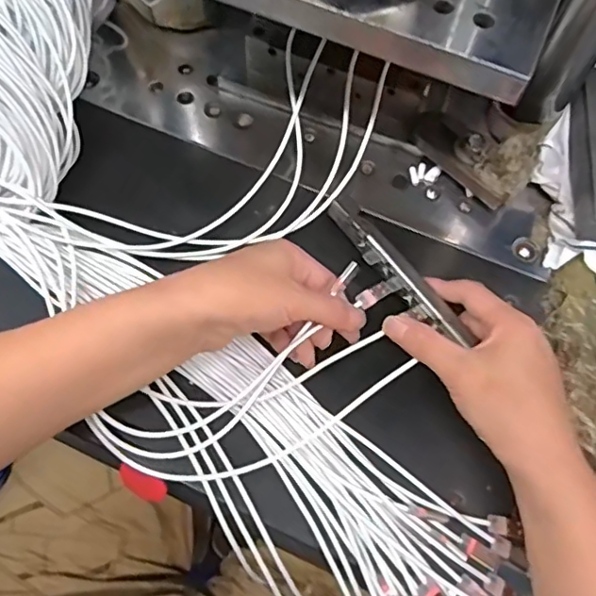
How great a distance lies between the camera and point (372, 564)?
0.370 meters

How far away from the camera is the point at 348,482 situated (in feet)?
1.253

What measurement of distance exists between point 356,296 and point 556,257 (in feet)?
0.568

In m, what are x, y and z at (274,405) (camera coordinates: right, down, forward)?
(-0.016, 0.077, 0.401)

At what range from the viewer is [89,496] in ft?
1.706

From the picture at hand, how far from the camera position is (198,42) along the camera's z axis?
0.586m

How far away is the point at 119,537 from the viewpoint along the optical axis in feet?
1.748

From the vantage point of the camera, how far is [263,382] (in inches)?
15.55

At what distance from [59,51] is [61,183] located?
10.0 cm

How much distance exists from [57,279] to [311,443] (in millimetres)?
218

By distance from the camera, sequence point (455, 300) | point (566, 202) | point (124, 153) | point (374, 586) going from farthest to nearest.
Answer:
point (124, 153)
point (566, 202)
point (455, 300)
point (374, 586)

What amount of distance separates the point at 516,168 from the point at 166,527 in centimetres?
48.1

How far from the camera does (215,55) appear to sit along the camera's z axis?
60.0cm

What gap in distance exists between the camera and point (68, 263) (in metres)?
0.416

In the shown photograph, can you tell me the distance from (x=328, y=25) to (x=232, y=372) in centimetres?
24.2

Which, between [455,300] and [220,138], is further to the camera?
[220,138]

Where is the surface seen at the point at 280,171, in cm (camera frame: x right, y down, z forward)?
(-1.5, -10.6, 47.1)

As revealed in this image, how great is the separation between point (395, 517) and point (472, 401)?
0.308 feet

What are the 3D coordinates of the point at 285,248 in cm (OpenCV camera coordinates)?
(-0.9, -3.3, 38.2)

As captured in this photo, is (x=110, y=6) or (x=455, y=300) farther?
(x=110, y=6)

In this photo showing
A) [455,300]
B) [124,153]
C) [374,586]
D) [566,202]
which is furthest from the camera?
[124,153]

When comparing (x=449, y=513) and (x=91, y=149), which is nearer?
(x=449, y=513)

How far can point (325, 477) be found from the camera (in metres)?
0.382
